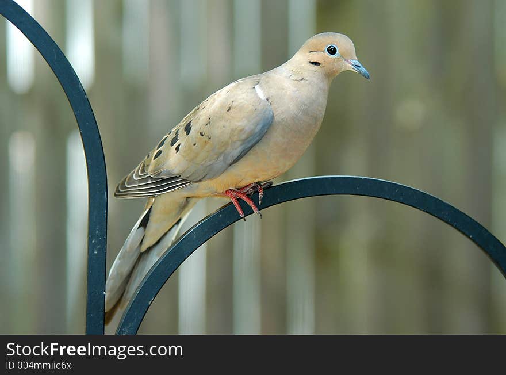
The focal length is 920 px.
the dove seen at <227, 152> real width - 3 inches.
